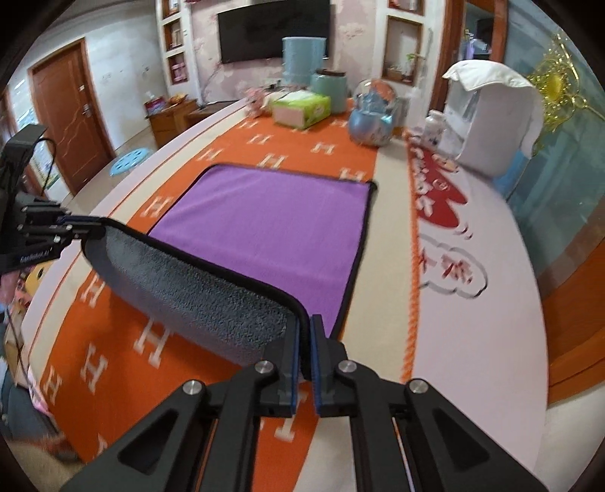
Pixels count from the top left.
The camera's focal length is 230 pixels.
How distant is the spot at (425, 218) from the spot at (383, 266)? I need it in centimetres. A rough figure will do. 13 cm
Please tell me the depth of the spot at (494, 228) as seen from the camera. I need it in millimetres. 311 mm
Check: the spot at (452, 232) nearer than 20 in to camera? Yep
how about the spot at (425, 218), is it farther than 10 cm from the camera Yep
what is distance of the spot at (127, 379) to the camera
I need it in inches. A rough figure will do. 7 in
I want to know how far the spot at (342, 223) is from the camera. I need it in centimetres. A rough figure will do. 29 cm
